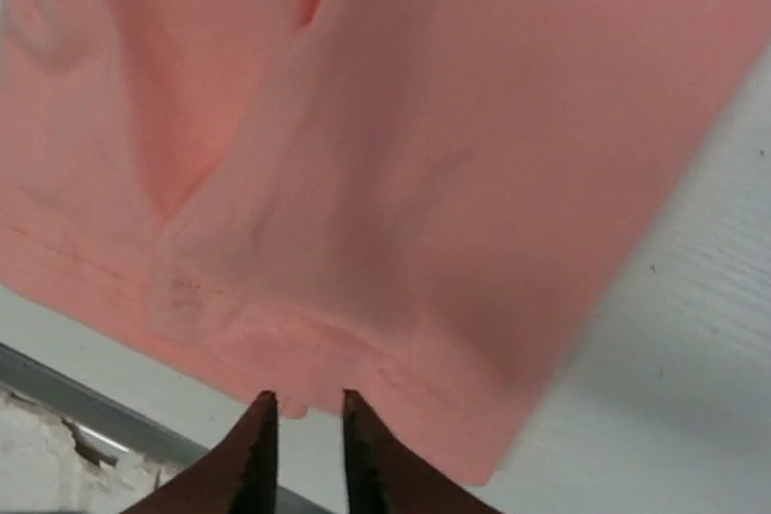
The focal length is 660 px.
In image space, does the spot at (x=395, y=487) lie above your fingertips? no
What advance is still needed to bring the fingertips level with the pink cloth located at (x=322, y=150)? 65 millimeters
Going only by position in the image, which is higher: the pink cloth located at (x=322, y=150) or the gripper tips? the pink cloth located at (x=322, y=150)
